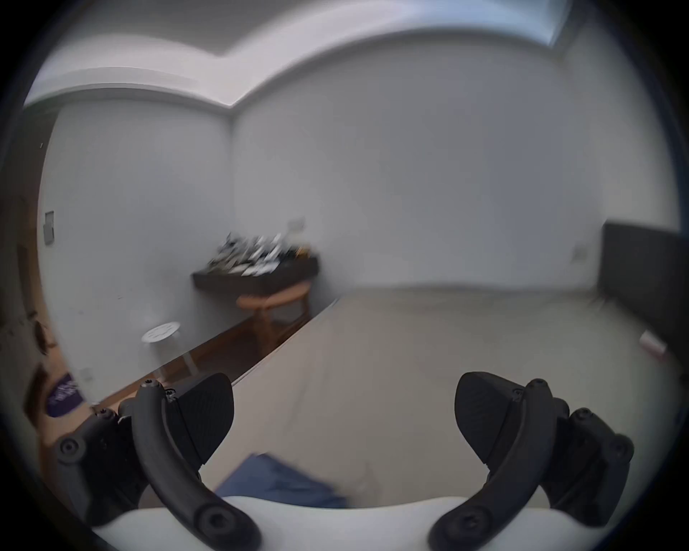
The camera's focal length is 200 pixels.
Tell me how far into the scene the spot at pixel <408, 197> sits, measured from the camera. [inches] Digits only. 47.9
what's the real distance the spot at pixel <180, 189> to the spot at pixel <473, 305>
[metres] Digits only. 2.301
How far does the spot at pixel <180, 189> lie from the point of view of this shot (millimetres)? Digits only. 1261
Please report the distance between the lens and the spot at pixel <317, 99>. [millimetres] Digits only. 1228
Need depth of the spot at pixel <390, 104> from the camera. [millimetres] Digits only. 1057
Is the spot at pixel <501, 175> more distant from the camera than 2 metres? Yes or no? No
